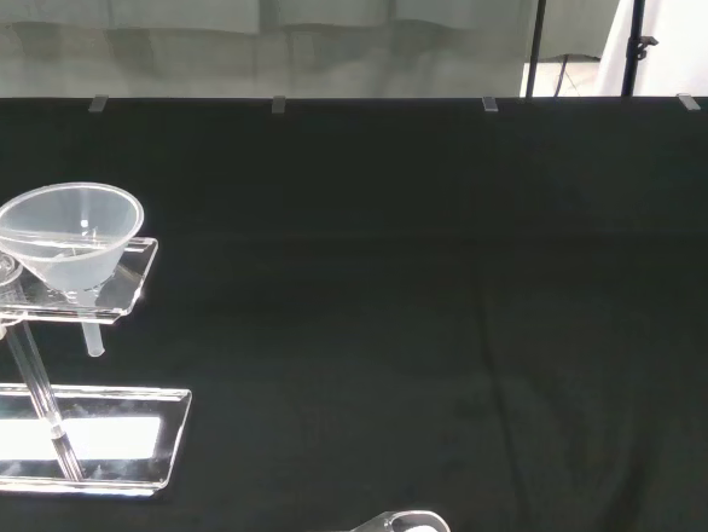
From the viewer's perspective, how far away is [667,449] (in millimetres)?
590

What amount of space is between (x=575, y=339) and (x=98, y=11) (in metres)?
0.848

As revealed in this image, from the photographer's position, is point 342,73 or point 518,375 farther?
point 342,73

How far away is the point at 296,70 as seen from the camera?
116.0 cm

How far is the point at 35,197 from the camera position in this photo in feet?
1.555

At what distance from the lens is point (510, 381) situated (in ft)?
2.107

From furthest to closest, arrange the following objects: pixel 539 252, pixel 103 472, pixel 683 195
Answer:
pixel 683 195
pixel 539 252
pixel 103 472

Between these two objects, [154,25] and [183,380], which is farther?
[154,25]

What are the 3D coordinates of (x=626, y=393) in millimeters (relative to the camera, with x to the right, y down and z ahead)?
(234, 110, 634)

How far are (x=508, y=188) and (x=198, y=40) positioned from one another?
0.549 metres

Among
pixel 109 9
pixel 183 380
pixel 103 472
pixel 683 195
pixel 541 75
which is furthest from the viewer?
pixel 541 75

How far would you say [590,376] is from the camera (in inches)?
25.51

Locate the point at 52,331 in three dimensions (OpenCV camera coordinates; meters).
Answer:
(-0.274, 0.060, 0.681)

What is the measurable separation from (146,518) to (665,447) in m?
0.402

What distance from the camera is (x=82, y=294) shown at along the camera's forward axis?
1.502 feet

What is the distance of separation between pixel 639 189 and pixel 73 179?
0.667m

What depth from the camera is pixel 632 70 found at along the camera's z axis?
49.96 inches

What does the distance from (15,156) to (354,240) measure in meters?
0.443

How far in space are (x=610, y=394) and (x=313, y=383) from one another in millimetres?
255

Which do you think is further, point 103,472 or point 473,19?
point 473,19

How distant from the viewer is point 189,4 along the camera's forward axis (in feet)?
3.619

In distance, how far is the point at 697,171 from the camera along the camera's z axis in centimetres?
90.6

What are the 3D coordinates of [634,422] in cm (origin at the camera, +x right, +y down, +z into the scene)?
(23.2, 12.9, 61.0)
